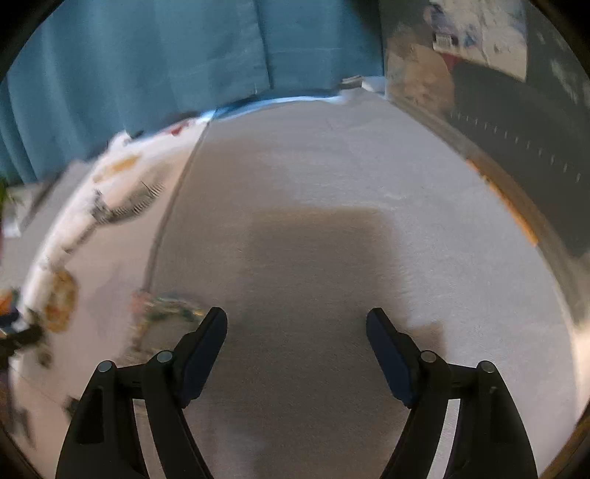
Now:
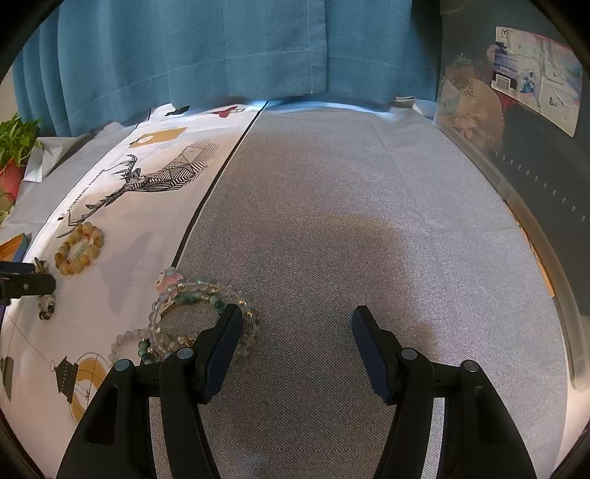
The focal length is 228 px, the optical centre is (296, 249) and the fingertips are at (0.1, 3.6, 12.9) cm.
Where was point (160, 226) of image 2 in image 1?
[131, 255]
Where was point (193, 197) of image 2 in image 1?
[156, 220]
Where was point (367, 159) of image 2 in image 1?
[320, 147]
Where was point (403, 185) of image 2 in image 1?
[357, 166]
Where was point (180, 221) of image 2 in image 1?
[147, 246]
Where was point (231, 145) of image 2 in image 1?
[185, 161]
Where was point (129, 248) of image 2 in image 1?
[107, 282]
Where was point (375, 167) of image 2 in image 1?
[330, 152]
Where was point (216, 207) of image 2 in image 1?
[179, 224]
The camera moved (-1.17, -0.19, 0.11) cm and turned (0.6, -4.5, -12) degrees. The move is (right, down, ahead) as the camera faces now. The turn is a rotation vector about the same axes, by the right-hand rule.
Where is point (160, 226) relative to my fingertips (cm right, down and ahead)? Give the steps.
Match in image 1: (131, 255)
Lens distortion: too large to triangulate
Depth ≈ 17.1 cm
Right of the camera ≈ -11.7 cm
Down from the camera ≈ -2.0 cm
From the fingertips = (right, down, depth) - fingertips = (-11.7, -2.0, 17.1) - (0.1, 3.6, 12.9) = (-11.8, -5.6, 4.2) cm
Is that point where the fingertips would close? no
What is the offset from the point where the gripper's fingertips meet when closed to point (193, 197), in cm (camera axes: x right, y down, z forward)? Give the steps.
Match in image 1: (156, 220)
Lens distortion: too large to triangulate
Depth ≈ 19.5 cm
Right of the camera ≈ -9.7 cm
Down from the camera ≈ -4.9 cm
From the fingertips = (right, down, depth) - fingertips = (-9.7, -4.9, 19.5) - (0.1, 3.6, 12.9) = (-9.8, -8.5, 6.6) cm
Is that point where the fingertips would close? no
